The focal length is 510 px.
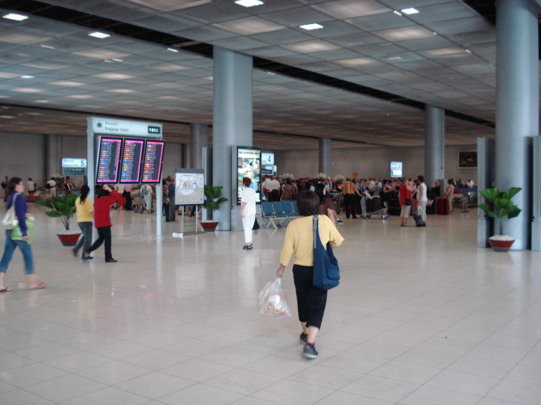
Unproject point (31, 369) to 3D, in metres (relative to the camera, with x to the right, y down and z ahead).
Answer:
(-1.87, 1.31, 3.96)

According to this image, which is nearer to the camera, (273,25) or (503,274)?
(503,274)

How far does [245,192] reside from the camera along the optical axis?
10.5 m

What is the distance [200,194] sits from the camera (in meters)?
14.1

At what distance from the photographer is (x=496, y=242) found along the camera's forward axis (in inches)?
415

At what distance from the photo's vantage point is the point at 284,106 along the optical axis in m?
23.9

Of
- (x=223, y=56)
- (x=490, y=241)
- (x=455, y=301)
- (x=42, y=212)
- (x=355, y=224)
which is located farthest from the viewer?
(x=42, y=212)

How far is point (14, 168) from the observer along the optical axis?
36.7 m

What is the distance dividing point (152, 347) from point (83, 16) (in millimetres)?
9283

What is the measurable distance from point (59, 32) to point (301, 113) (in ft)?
52.3

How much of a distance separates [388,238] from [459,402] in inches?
402

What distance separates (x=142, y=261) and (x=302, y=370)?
6.06 metres

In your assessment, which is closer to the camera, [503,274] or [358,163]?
[503,274]

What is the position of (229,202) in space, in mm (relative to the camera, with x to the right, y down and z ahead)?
(-1184, -3, 14789)

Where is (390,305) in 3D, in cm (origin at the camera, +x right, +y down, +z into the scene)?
(142, 123, 602)

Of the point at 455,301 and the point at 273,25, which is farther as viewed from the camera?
the point at 273,25

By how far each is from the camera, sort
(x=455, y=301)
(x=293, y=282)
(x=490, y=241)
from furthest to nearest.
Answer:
1. (x=490, y=241)
2. (x=293, y=282)
3. (x=455, y=301)

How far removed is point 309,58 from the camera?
14859mm

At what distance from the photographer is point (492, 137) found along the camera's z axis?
38.5 metres

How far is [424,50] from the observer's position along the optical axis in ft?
45.7

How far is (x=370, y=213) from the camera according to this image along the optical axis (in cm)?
2102

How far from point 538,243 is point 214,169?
8622 millimetres

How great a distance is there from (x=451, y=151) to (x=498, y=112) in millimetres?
35123
